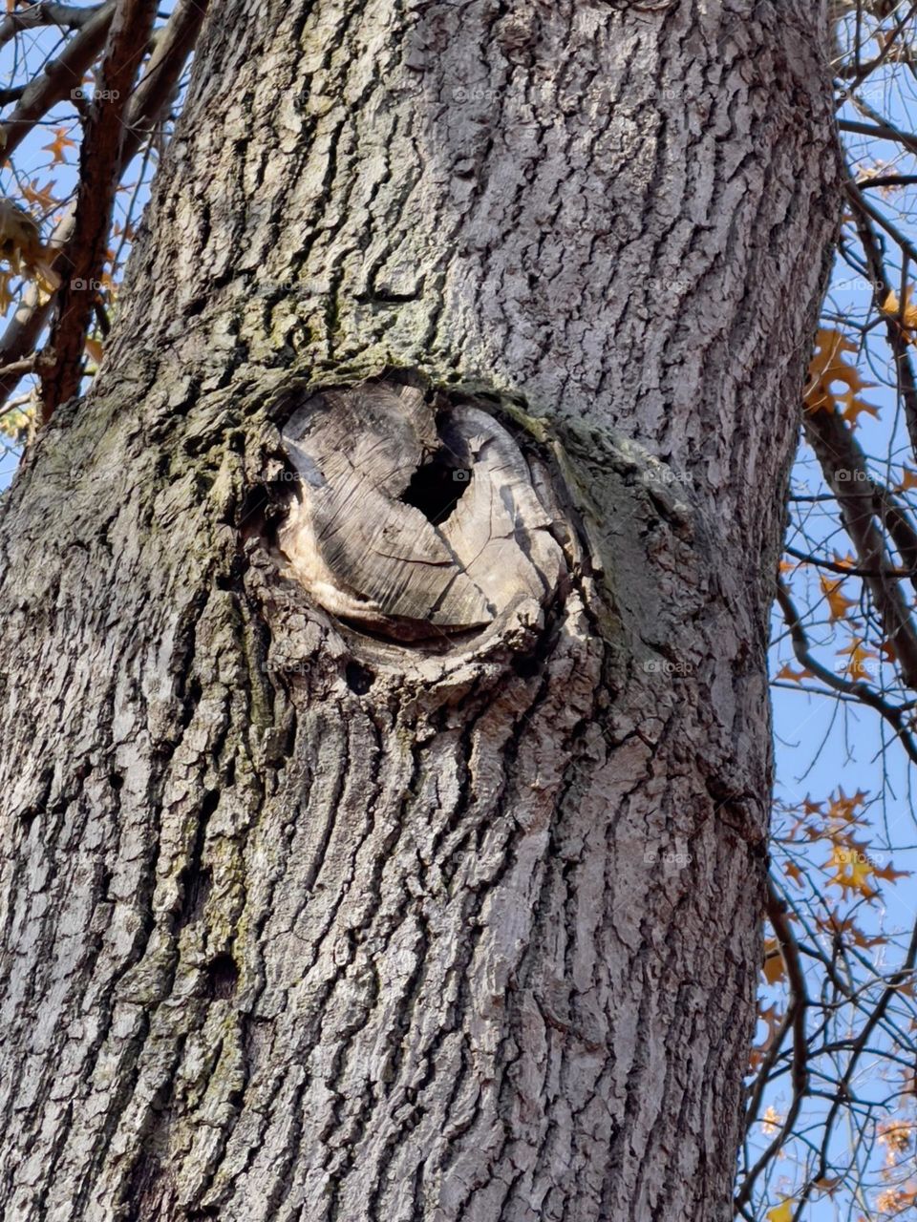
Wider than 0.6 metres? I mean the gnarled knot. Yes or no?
No.
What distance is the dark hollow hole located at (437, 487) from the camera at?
1.6 metres.
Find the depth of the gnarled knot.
1.5 metres.
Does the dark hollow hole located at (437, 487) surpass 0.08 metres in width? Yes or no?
No.
